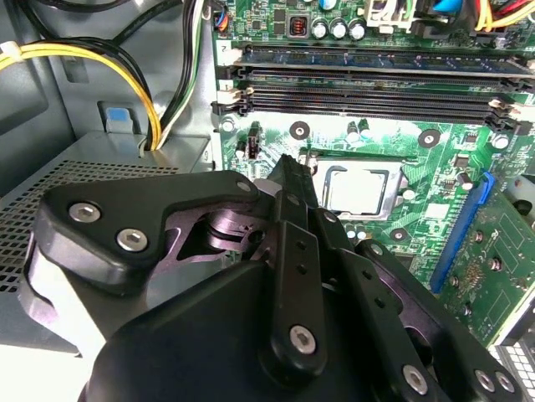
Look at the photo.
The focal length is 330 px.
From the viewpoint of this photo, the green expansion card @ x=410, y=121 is 19cm away.
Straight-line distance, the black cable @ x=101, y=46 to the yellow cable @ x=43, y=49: 2cm.
